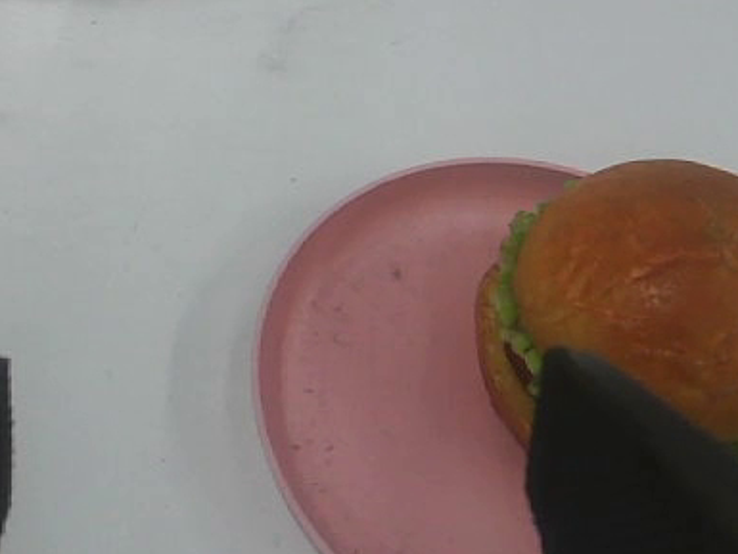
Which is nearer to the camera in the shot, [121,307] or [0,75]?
[121,307]

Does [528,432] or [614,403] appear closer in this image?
[614,403]

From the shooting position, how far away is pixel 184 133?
1.541ft

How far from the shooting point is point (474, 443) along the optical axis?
1.277 ft

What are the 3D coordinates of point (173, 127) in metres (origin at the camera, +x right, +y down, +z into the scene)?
(-0.098, -0.075, 0.471)

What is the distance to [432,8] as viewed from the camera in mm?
540

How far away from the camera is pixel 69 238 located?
42.8 centimetres

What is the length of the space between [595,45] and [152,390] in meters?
0.311

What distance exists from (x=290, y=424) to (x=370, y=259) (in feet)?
0.276

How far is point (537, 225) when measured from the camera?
0.341 metres

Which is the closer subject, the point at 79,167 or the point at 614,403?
the point at 614,403

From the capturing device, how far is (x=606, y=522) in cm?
10.6

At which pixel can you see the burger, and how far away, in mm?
(666, 298), 299 mm

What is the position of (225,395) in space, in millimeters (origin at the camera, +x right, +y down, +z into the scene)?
(-59, 48, 393)

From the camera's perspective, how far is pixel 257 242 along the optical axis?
1.433 feet

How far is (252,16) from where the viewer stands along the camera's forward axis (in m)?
0.522

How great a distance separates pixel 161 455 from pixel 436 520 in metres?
0.107

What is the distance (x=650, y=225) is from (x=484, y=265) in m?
0.132
